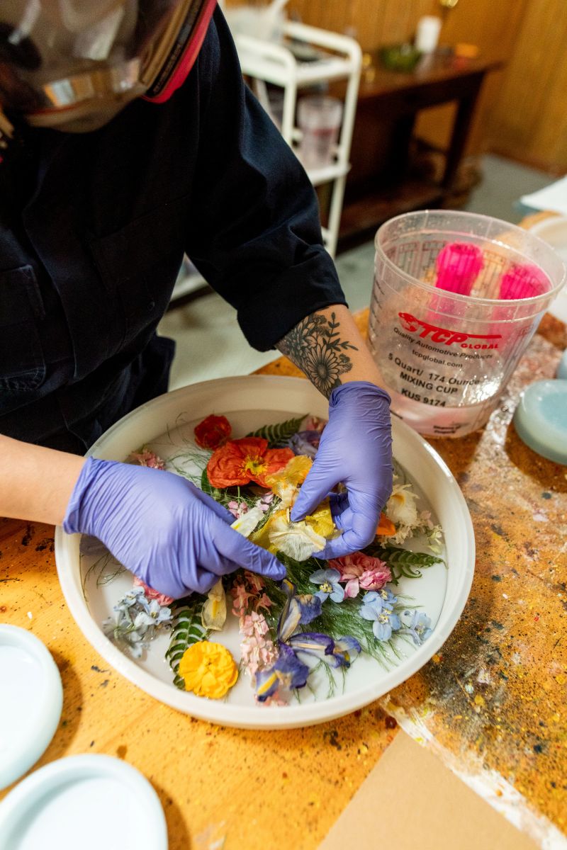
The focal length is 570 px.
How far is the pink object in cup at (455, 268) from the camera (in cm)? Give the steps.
Edge pixels: (459, 242), (459, 294)
Physical size: about 9.1 cm
Size in pixels = 294 - 242 = 52 px
Distance from the camera = focal length * physical size / size in pixels = 570 * 9.1 / 52 = 99.8 cm
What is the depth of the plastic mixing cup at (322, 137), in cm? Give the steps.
Edge pixels: (319, 95), (319, 168)
Physical size: about 30.2 cm
Size in pixels = 168 - 95 = 73 px
Distance from the camera = focal length * physical size / size in pixels = 570 * 30.2 / 73 = 235.8 cm
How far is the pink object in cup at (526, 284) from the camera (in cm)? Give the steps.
Edge pixels: (500, 283), (549, 283)
Physical size: about 8.1 cm
Size in pixels = 549 - 500 = 49 px
Distance from the camera = focal length * physical size / size in pixels = 570 * 8.1 / 49 = 94.2 cm
